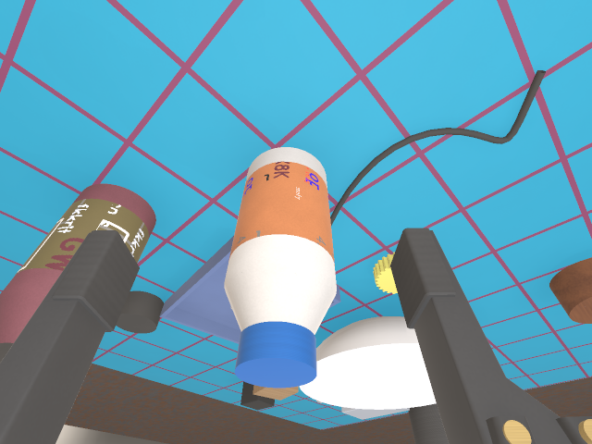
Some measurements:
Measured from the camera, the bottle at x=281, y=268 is 12 centimetres away.
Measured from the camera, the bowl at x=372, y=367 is 38 centimetres away.
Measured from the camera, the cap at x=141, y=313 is 27 centimetres away.
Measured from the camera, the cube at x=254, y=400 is 41 centimetres away.
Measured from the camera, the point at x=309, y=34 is 14 centimetres away.
